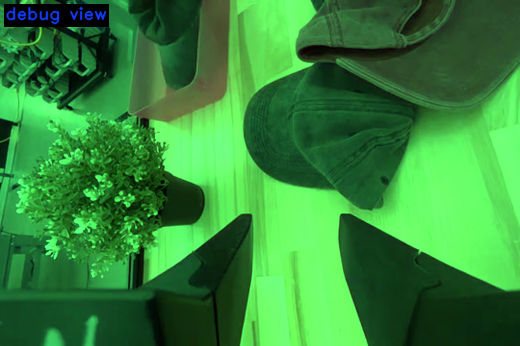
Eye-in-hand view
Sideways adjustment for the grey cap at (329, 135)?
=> Right: 4.9 centimetres.
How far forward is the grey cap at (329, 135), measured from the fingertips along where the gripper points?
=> About 20.9 centimetres.
